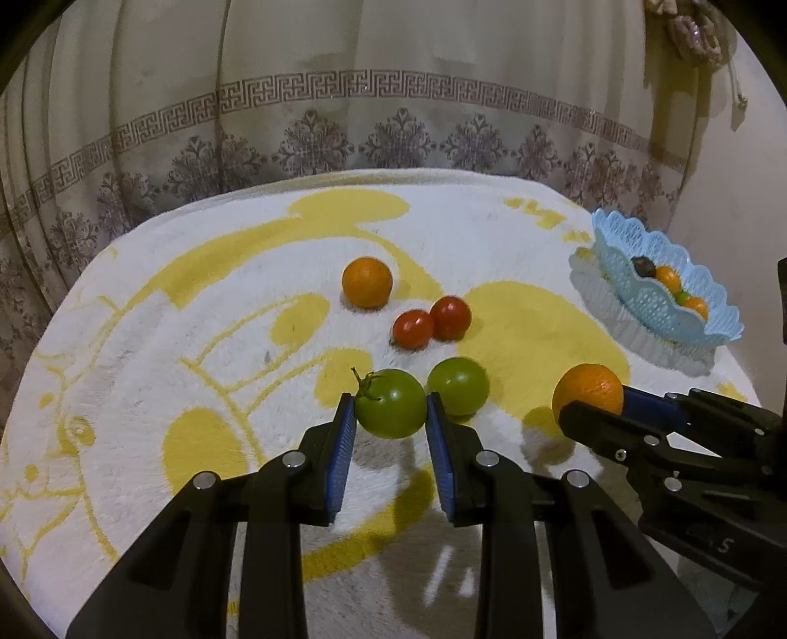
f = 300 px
### With the gripper opened to 5 cm, will the orange at <367, 280> fit between the fingers?
Yep

### Would you mind estimating how wide the green tomato at <389, 400> is?
Approximately 2.8 cm

